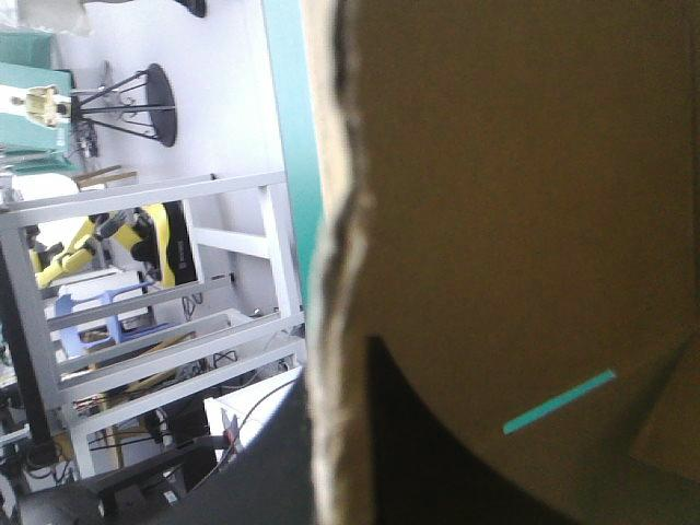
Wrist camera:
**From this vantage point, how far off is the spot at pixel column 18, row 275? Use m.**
I'd say 2.200 m.

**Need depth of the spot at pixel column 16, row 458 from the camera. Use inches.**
Somewhere near 99.3 in.

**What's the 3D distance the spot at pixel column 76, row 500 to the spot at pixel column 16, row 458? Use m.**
~0.870 m

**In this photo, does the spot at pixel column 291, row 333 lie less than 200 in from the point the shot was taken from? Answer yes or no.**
yes

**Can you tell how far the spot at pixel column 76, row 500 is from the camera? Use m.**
Roughly 1.890 m from the viewpoint.

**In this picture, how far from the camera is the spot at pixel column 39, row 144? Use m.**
Roughly 3.780 m from the viewpoint.

